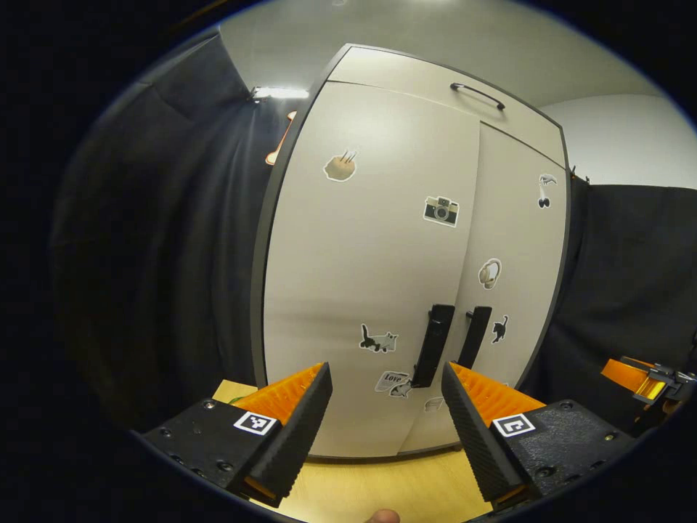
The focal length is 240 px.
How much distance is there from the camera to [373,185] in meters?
0.303

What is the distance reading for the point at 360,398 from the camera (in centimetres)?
34.6

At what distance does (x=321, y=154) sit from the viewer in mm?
293

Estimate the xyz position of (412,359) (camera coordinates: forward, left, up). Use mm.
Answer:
(342, -101, -184)

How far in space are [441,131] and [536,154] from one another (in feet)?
0.798

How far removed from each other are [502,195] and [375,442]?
64.2cm

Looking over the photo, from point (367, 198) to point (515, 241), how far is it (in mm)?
278

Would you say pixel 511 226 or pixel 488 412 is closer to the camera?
pixel 488 412

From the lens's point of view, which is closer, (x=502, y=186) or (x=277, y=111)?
(x=502, y=186)

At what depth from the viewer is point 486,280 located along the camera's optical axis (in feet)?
1.122

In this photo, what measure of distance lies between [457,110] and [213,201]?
0.925m

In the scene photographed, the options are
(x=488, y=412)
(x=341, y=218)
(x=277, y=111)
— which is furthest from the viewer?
(x=277, y=111)

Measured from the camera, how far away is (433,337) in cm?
31.8

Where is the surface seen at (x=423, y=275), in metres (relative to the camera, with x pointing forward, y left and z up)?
(0.325, -0.109, -0.023)

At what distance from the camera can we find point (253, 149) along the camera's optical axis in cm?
89.1

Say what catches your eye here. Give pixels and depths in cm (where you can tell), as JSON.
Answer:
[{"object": "light wooden floor", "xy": [375, 487]}, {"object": "shoe cabinet", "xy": [361, 254], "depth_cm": 31.4}]

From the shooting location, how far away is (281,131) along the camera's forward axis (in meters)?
0.894

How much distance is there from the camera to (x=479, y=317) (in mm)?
321
